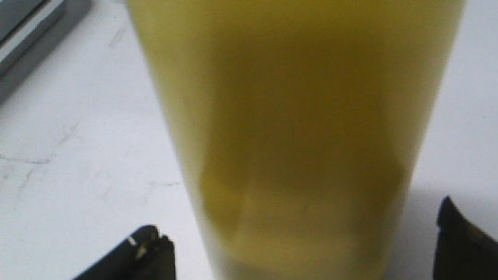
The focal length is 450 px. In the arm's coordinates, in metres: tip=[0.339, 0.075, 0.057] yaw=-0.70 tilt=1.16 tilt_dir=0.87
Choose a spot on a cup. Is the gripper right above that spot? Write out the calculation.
Cup: pixel (297, 36)
Where the gripper would land: (304, 254)
Gap right in the picture ≈ 0.000 m
Gap up in the picture ≈ -0.006 m, after correcting for the viewing angle (in raw pixels, the point is above the landing spot)
Picture right, in the arm's axes = (cos(yaw), sin(yaw)) = (cos(-0.70), sin(-0.70)) = (0.765, -0.644)
Picture up, in the arm's axes = (-sin(yaw), cos(yaw)) = (0.644, 0.765)
Move = gap right * picture right + gap up * picture up = 0.000 * (0.765, -0.644) + (-0.006) * (0.644, 0.765) = (-0.004, -0.005) m
Goal = tip + move = (0.339, 0.075) + (-0.004, -0.005) = (0.335, 0.070) m
Distance to move = sqrt((-0.004)^2 + (-0.005)^2) = 0.006 m
Lined up (within 0.02 m)? 0.006 < 0.02, so yes
